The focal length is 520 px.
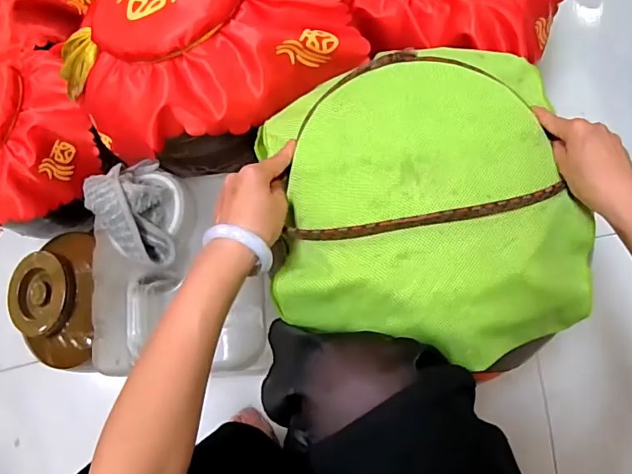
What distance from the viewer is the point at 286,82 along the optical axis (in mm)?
553

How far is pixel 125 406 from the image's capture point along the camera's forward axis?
31.0 cm

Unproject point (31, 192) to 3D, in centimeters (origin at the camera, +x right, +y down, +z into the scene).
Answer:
(-42.2, -8.1, 68.2)

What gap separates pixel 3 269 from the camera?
1.012 m

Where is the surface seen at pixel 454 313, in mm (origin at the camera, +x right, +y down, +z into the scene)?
(113, 61, 406)

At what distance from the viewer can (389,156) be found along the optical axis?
0.441 m

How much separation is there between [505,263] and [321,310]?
16.2cm

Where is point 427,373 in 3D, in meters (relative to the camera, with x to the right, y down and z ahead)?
(0.079, 0.096, 0.350)

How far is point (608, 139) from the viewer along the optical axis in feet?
1.213

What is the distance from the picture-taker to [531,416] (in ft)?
2.344

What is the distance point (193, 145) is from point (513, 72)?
0.362 m

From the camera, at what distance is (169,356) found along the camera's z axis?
0.335 m

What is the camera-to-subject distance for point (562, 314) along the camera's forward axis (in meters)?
0.417

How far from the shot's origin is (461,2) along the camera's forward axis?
54.5cm
